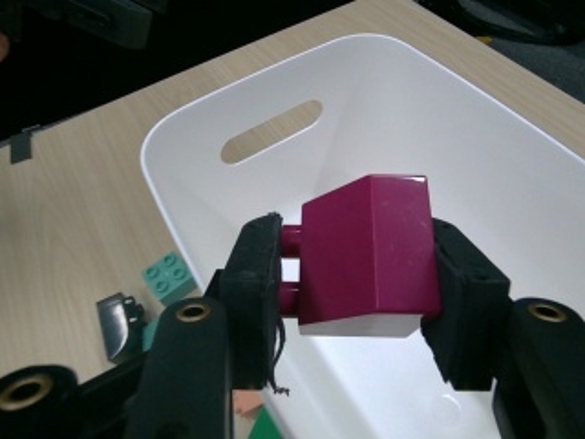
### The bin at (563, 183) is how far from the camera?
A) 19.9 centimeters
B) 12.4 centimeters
A) 19.9 centimeters

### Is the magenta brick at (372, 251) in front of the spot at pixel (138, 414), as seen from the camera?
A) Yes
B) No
B) No

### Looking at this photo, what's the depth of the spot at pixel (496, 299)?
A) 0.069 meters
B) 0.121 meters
A) 0.069 meters

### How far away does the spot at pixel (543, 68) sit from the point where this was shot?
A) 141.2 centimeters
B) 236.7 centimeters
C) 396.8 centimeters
A) 141.2 centimeters

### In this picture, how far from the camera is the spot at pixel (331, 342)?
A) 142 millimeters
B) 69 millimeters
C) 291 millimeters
C) 291 millimeters

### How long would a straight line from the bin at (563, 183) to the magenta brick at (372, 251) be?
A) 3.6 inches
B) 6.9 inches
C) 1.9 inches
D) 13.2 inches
B) 6.9 inches

